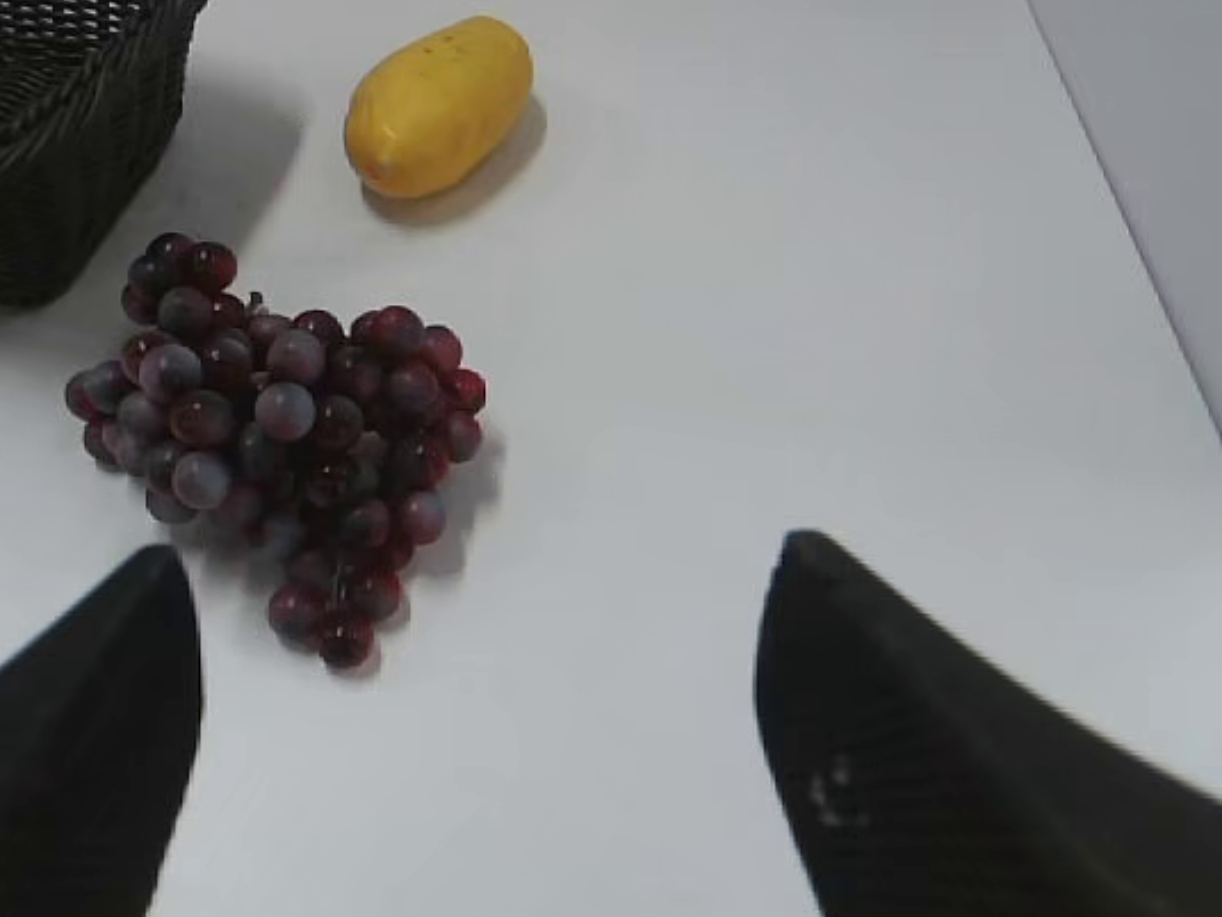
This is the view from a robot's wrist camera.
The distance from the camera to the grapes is 34 centimetres.
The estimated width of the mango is 6 centimetres.
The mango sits 47 centimetres from the camera.
